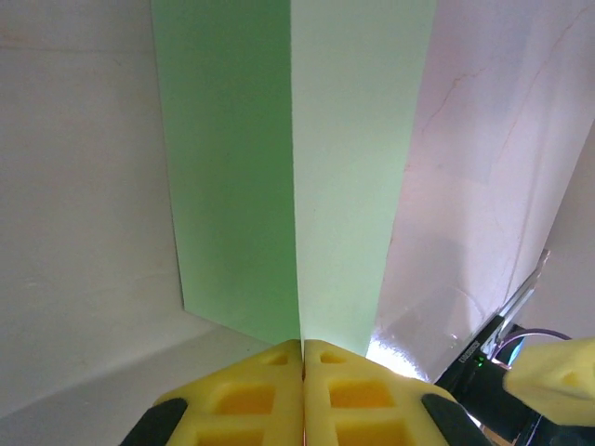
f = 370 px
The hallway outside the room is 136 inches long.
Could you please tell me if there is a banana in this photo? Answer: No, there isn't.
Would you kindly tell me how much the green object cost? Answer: I'm sorry, but the photo can't tell me how much the green object cost.
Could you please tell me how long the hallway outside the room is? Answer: The hallway outside the room is 136 inches long.
how to center the jaws on the point near 358,177? left or right, up or down, how much
No need to be exact. Answer: Jog 2 cm right and 3 cm up.
depth from camera for the point near 358,177
No need to be exact. Answer: Close to 13 cm.
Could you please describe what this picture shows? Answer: Two yellow gripper fingers point towards a green object with a darker and a lighter side, with pale surfaces around it and some dark equipment at the lower right.
